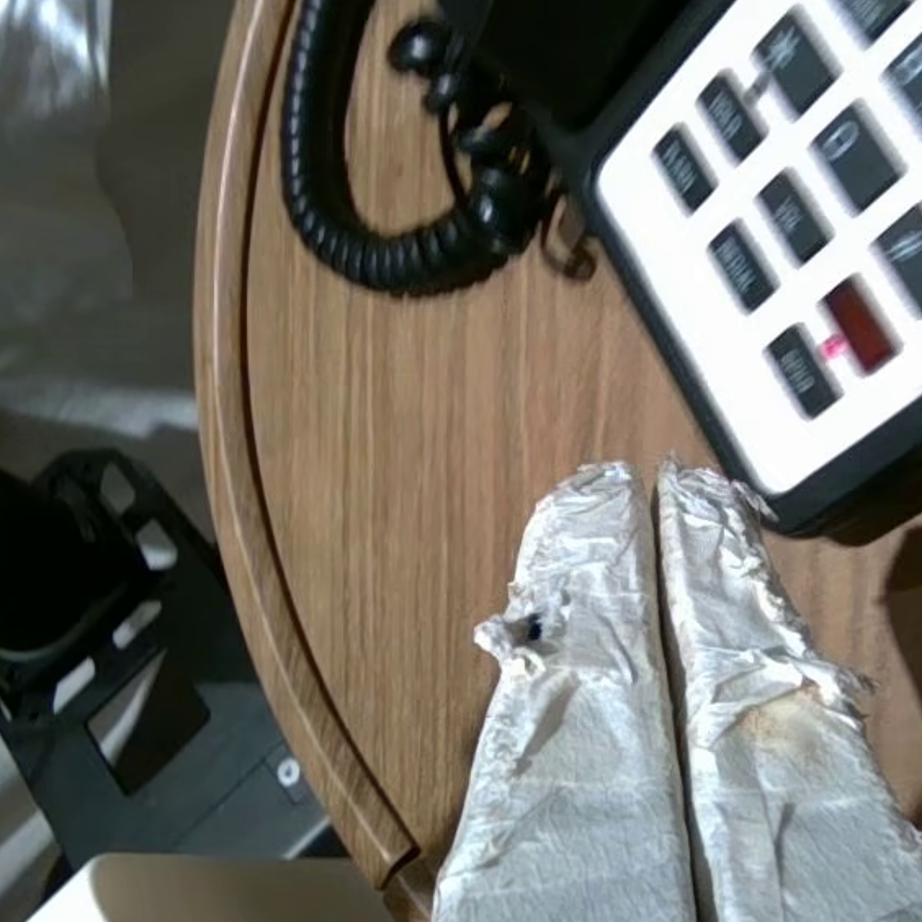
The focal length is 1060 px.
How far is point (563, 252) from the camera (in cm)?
24.8
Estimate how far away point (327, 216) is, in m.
0.283
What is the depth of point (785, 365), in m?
0.179
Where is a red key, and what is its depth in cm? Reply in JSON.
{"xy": [857, 326], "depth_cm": 16.9}
